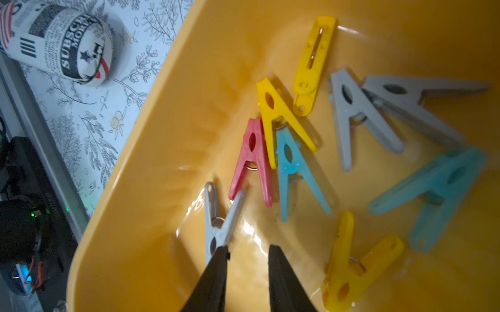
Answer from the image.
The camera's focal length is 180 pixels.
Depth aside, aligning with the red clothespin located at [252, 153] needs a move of 0.3 cm to the right and 3.7 cm up.
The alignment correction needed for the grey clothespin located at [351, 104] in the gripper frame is 6.0 cm to the right and 6.7 cm up.
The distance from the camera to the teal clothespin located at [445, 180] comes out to 8.9 cm.
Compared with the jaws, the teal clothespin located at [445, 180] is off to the right.
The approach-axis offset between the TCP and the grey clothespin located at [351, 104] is 4.3 cm.
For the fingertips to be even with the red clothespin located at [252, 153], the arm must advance 4.3 cm.
